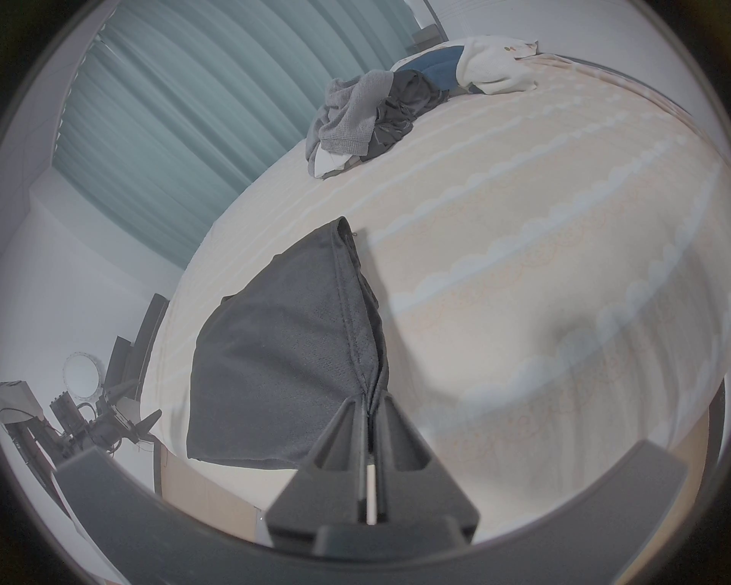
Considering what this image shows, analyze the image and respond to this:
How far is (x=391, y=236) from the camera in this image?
0.174 m

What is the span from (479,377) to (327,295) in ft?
0.361

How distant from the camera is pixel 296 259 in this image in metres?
0.181

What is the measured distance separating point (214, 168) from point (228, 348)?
1.835m

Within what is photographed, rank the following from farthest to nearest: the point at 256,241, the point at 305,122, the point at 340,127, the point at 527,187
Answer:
the point at 305,122 > the point at 256,241 > the point at 340,127 > the point at 527,187

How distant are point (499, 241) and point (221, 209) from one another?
211.4 centimetres

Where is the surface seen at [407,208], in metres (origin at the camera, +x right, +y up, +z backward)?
(0.042, 0.083, -0.182)

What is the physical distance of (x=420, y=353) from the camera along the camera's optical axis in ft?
0.375

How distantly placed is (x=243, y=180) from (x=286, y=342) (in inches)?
71.27

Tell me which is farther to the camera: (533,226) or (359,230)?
(359,230)

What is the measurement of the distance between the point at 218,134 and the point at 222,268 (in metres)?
1.448

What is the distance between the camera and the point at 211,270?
1.665 feet

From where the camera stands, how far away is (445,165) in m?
0.185

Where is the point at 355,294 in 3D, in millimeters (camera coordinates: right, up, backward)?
(-6, -1, -129)

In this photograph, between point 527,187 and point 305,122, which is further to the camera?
point 305,122

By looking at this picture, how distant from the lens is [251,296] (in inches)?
7.62

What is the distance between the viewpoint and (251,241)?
1.301ft

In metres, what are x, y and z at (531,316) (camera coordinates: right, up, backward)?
(0.093, -0.013, -0.089)

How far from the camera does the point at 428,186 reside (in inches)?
7.14

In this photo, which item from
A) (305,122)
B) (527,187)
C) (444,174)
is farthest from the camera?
(305,122)

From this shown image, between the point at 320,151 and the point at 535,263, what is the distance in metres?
0.377

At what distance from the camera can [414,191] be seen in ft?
0.622

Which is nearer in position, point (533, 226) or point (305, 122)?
point (533, 226)
